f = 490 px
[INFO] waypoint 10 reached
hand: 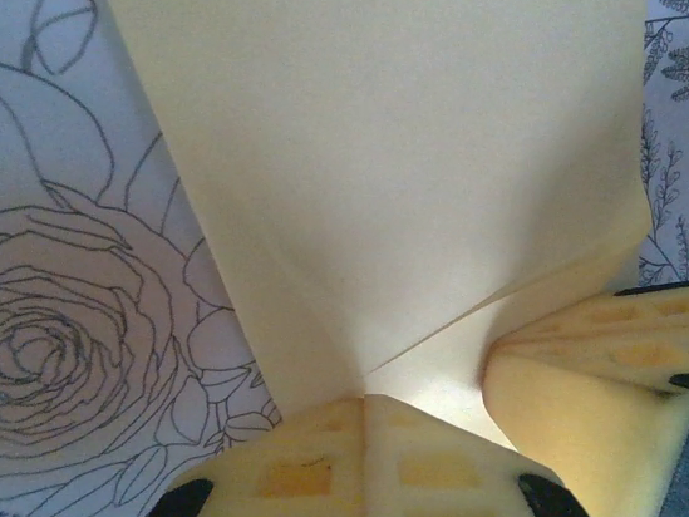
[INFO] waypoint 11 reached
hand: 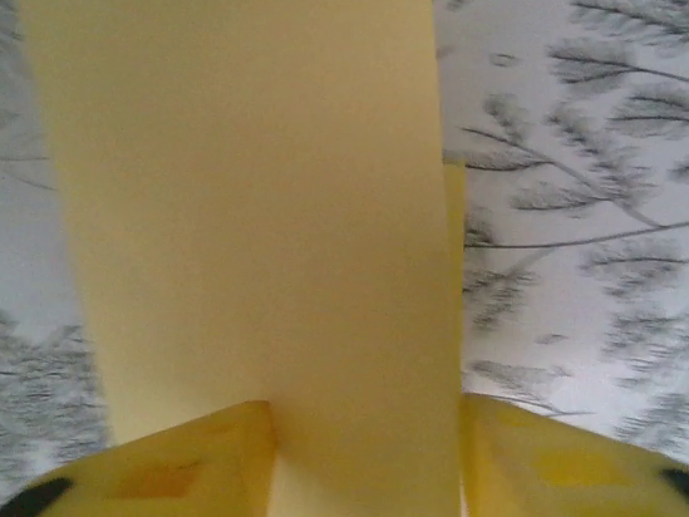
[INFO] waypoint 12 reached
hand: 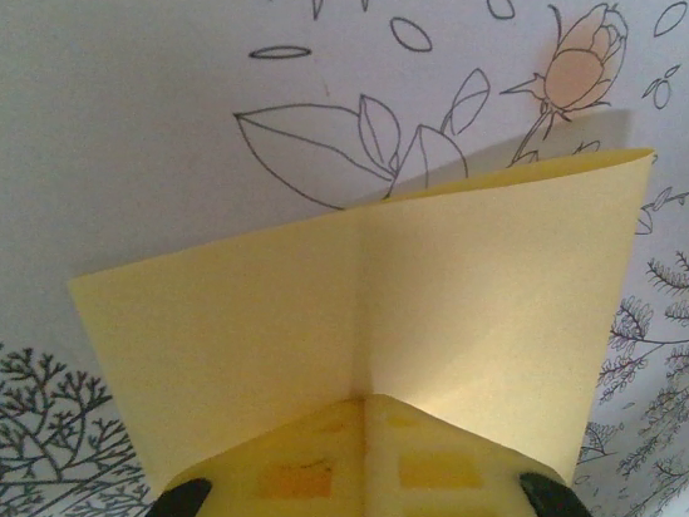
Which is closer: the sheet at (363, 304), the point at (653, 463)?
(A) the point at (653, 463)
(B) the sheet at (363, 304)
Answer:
B
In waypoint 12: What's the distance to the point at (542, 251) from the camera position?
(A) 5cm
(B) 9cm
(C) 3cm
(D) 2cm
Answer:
B
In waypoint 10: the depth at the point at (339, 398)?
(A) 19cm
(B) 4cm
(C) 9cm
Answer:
C
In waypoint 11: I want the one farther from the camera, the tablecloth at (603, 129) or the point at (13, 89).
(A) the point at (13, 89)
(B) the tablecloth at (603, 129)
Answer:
A
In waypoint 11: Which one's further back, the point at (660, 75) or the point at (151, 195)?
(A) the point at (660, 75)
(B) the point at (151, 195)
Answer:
B
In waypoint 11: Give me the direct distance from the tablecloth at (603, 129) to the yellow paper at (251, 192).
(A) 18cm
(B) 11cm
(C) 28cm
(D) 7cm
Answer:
D
